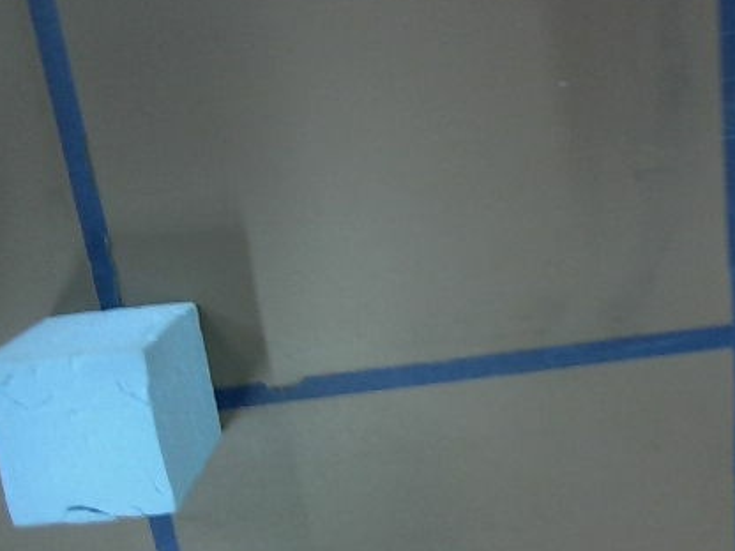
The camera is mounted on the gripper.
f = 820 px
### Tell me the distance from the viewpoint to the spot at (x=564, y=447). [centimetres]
32.9 centimetres

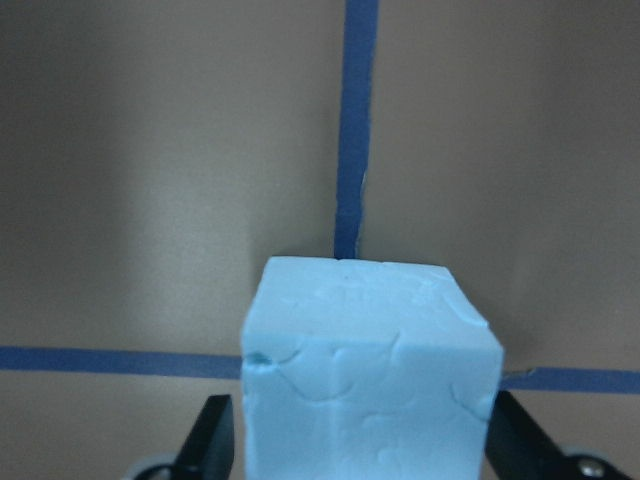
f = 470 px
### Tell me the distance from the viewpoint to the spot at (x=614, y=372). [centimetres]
16.9 centimetres

